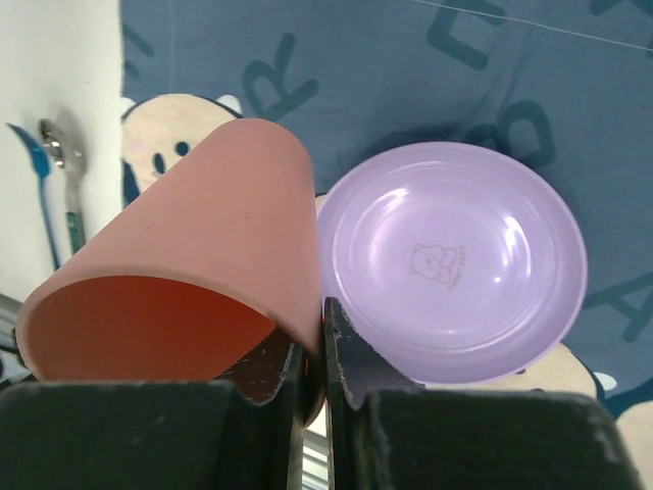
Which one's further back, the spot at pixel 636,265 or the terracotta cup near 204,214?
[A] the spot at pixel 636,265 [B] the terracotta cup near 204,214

A

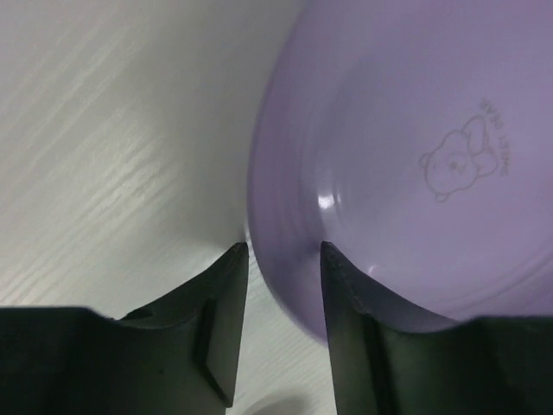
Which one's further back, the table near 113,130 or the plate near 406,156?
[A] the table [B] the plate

B

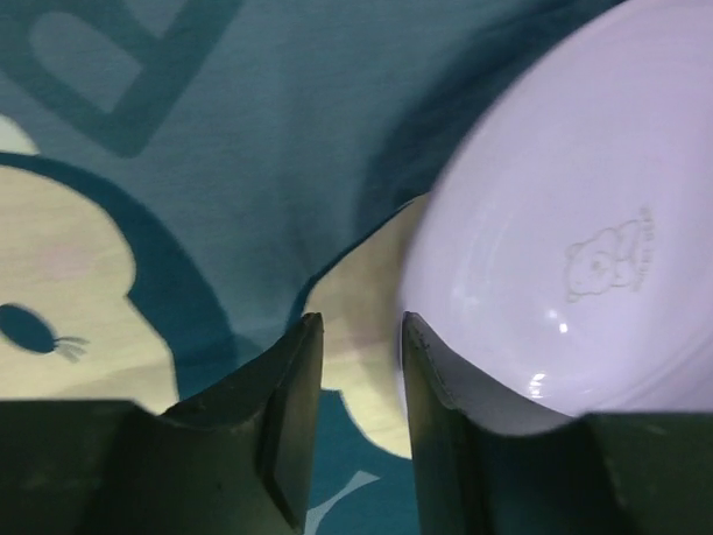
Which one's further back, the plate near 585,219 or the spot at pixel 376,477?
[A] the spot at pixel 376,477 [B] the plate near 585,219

A

